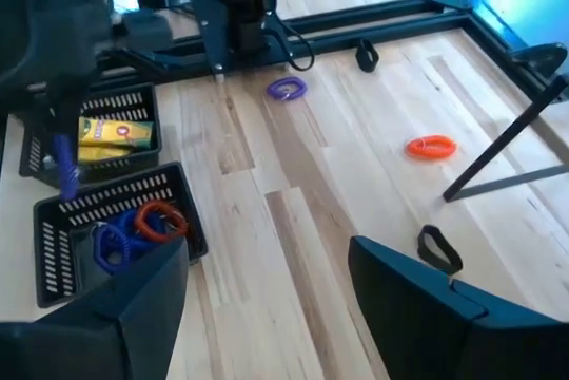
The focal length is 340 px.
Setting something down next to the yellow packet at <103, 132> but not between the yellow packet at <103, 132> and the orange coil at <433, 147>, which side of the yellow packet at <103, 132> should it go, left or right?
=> Left.
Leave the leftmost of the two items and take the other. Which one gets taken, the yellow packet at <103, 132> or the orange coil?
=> The orange coil.
